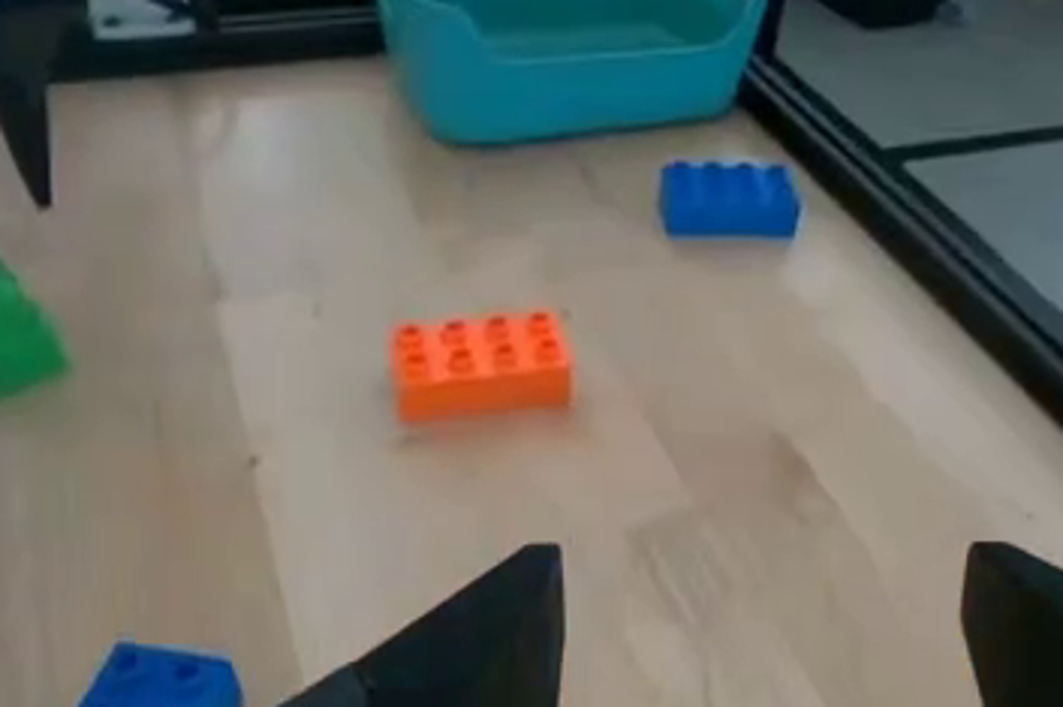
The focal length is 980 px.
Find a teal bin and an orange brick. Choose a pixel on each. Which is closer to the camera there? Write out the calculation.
Teal bin: at (567, 4), depth ≈ 57.0 cm
Orange brick: at (489, 362), depth ≈ 34.7 cm
Depths: 34.7 < 57.0
Closer to the camera: orange brick
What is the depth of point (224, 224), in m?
0.417
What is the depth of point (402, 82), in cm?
48.9
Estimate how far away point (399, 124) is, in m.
0.495
